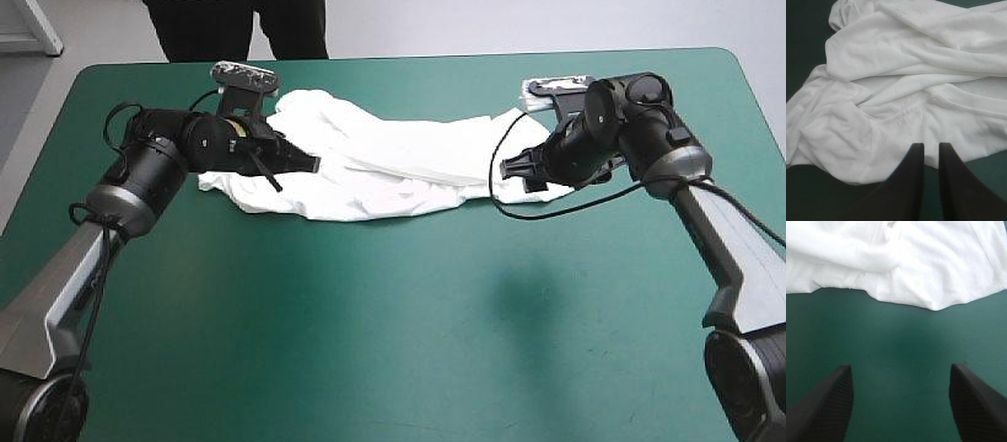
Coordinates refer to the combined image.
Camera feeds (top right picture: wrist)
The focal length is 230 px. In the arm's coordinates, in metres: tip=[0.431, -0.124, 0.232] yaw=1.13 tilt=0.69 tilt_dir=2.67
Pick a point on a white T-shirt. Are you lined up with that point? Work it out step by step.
White T-shirt: at (947, 69)
Where the gripper would land, going straight down: (930, 168)
Offset right in the picture: about 0.023 m
Offset up in the picture: about 0.119 m
Picture right, in the arm's axes = (cos(yaw), sin(yaw)) = (cos(1.13), sin(1.13)) = (0.427, 0.904)
Picture up, in the arm's axes = (-sin(yaw), cos(yaw)) = (-0.904, 0.427)
Move = offset right * picture right + offset up * picture up = 0.023 * (0.427, 0.904) + 0.119 * (-0.904, 0.427) = (-0.098, 0.072) m
Goal = tip + move = (0.431, -0.124) + (-0.098, 0.072) = (0.333, -0.052) m
Distance to move = sqrt((-0.098)^2 + 0.072^2) = 0.122 m
Lined up (within 0.02 m)? 0.122 >= 0.02, so no
